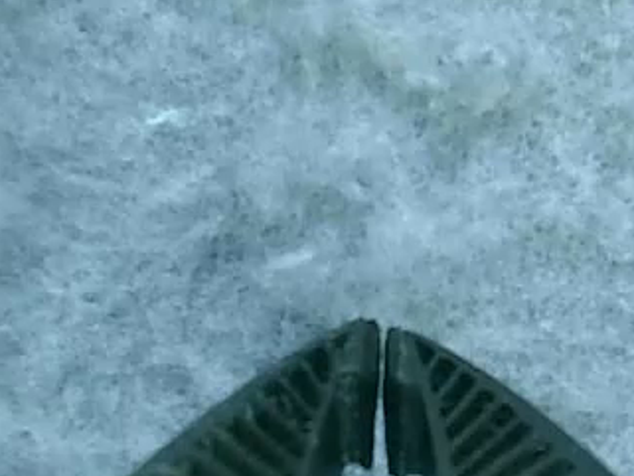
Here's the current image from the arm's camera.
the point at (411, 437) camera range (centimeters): 11.1
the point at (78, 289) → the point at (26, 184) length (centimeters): 1.9
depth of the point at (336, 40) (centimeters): 14.1
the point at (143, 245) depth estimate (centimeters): 14.3
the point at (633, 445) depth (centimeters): 12.8
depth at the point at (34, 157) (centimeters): 14.7
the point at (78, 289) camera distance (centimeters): 14.4
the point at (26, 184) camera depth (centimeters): 14.7
